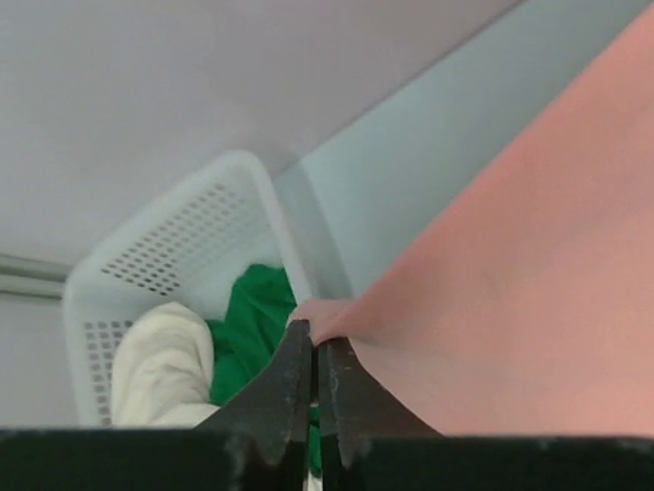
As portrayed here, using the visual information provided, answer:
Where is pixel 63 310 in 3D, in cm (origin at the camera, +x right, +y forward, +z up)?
(-25.6, 53.5, -6.3)

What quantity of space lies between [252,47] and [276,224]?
12.7 cm

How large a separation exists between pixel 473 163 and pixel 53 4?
12.25 inches

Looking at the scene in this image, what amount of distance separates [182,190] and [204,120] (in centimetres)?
6.6

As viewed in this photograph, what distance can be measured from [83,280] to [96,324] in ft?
0.148

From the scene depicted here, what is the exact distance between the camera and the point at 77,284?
1.752ft

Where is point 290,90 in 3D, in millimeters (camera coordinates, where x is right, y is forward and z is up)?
(-29, 454, 124)

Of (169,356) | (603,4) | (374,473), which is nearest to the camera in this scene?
(374,473)

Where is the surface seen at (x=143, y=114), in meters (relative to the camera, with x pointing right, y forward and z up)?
(-0.137, 0.417, 0.097)

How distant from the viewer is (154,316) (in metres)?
0.535

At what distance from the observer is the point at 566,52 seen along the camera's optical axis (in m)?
0.431

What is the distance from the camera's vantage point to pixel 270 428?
78 millimetres

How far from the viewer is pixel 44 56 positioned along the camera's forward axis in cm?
34.2

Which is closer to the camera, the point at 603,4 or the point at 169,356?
the point at 603,4

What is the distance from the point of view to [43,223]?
482 mm

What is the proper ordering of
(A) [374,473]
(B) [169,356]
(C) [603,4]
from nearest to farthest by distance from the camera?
(A) [374,473]
(C) [603,4]
(B) [169,356]

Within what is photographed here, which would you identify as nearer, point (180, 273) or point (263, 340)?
point (263, 340)

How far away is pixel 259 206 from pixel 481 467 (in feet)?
1.566

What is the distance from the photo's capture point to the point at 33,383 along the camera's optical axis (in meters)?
0.487

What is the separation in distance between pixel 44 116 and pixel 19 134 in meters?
0.024

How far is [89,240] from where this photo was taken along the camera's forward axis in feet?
1.748

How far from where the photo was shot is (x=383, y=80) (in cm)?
48.6
